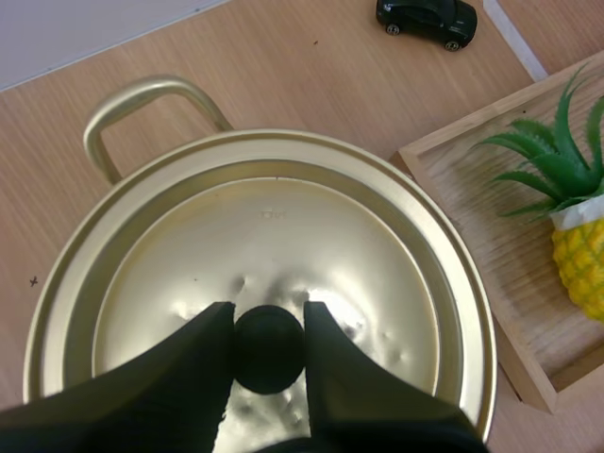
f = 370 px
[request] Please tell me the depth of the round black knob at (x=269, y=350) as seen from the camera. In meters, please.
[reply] About 0.116 meters.
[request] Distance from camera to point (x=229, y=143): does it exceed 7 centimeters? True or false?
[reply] True
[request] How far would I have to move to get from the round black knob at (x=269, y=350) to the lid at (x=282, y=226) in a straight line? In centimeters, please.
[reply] Around 5.2 centimeters, point to point.
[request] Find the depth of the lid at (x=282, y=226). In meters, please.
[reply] Depth: 0.150 meters.
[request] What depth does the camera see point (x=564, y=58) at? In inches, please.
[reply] 10.1 inches, roughly.
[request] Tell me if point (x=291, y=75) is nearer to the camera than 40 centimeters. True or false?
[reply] True
